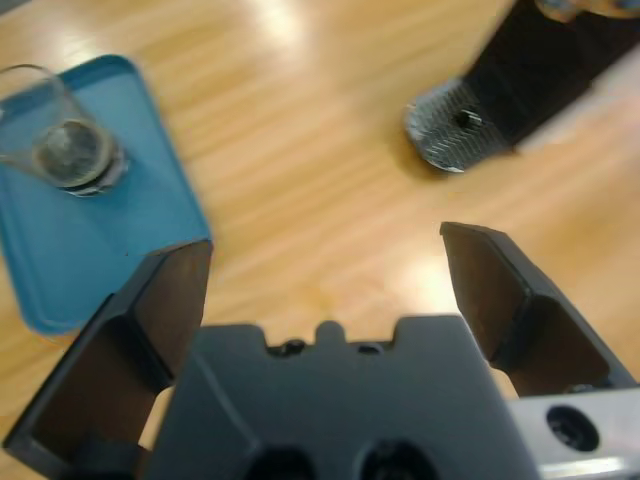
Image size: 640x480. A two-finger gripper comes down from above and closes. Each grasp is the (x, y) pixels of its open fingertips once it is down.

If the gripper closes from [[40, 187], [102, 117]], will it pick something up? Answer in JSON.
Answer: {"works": true}

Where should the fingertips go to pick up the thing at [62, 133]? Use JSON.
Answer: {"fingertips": [[47, 190], [109, 123]]}

